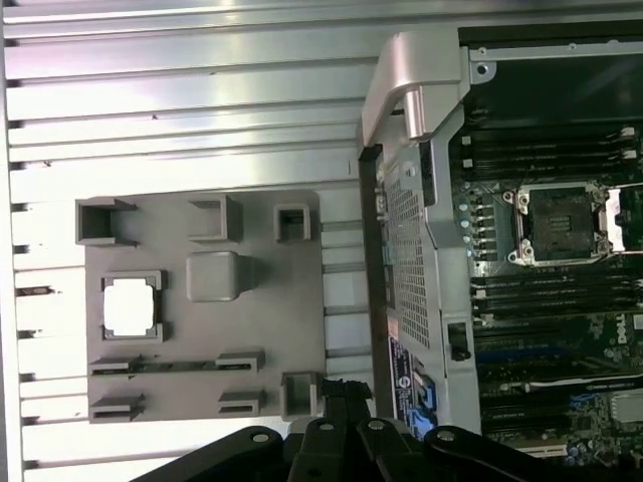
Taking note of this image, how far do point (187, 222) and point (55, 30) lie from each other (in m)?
0.229

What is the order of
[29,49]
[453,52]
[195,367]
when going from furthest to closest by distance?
[29,49]
[195,367]
[453,52]

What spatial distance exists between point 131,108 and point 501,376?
15.80 inches

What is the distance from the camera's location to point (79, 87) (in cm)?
37.8

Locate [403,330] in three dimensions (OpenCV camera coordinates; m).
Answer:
(0.063, 0.063, 0.300)

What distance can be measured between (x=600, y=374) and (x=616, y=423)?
11.4cm

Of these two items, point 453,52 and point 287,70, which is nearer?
point 453,52

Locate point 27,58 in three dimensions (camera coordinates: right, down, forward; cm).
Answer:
(-28.0, -18.1, 37.7)

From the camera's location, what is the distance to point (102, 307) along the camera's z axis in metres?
0.362

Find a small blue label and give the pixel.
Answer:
(406,378)

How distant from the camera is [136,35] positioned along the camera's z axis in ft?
1.251

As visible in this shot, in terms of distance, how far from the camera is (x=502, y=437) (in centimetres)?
35.3

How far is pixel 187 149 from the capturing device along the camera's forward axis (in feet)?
1.242

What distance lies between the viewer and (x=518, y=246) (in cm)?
35.9

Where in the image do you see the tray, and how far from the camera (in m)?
(261,321), 0.367 m

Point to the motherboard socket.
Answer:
[558, 222]

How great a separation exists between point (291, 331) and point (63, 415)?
0.745ft

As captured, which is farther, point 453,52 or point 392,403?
point 392,403

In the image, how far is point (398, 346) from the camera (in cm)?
35.7

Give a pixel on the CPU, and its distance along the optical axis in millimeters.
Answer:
(133, 306), 350 millimeters

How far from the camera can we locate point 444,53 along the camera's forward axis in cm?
21.3
